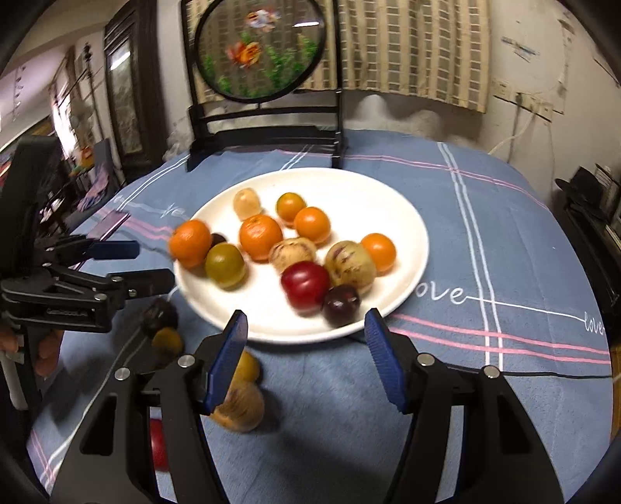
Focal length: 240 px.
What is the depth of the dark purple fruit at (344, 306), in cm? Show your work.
Actual size ≈ 2.4 cm
Endpoints: (324, 299), (357, 311)
Apparent size = sqrt((357 - 324)^2 + (311 - 299)^2) = 35 px
Depth = focal length * actual size / apparent size = 240 * 2.4 / 35 = 16.5 cm
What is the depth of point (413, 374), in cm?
6.9
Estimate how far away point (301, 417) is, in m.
0.131
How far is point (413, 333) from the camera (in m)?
0.166
